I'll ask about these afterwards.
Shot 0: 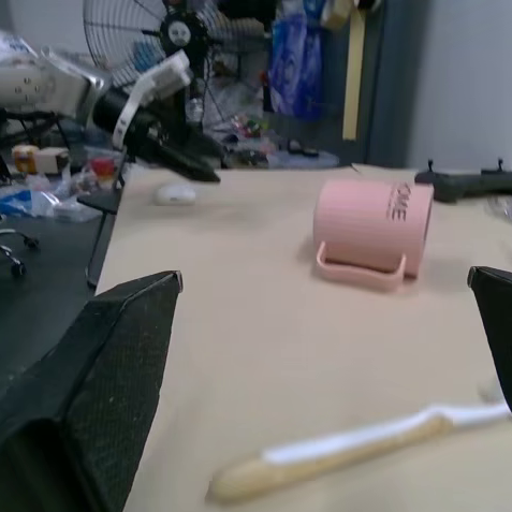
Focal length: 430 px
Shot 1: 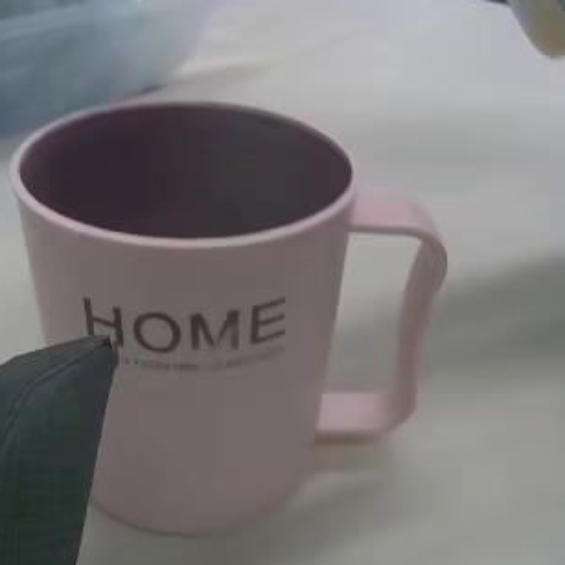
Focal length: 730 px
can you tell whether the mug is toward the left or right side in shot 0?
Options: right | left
right
